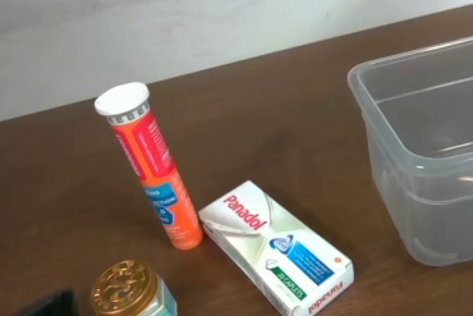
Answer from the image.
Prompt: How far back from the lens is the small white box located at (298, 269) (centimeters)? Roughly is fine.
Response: 27 cm.

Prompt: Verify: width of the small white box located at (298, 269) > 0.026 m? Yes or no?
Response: Yes.

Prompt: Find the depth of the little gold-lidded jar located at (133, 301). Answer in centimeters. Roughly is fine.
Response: 24 cm.

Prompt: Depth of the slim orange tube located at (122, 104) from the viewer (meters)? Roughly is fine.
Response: 0.26 m.

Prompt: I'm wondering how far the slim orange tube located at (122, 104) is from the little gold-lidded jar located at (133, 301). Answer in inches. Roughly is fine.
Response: 5 in.

